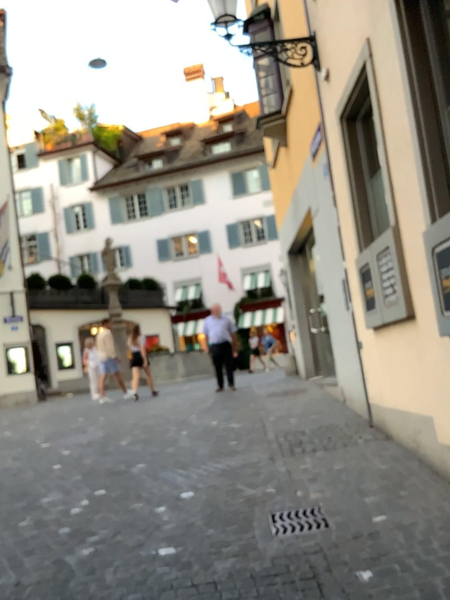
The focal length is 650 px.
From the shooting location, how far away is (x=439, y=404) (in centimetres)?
454

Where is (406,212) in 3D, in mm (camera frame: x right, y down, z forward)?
(1308, -632, 4655)

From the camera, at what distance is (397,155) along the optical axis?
4638mm

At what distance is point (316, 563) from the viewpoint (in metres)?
3.54

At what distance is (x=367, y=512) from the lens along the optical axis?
167 inches

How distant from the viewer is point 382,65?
4.69 m

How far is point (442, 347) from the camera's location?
4.32 meters

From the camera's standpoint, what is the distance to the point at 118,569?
3687 millimetres

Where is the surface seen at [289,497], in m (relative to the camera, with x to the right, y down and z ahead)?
(0.48, 1.47, 4.80)

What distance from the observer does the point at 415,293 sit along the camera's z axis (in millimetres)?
4702

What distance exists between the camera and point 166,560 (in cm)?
378

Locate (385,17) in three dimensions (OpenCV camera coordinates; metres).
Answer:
(1.10, -1.94, 4.46)
